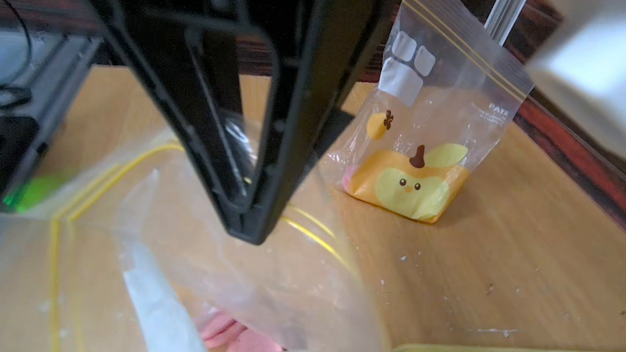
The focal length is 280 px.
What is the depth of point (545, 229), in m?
0.366
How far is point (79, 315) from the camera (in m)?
0.204
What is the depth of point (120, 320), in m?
0.207
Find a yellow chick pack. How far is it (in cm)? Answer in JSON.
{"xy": [434, 116], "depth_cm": 30.3}
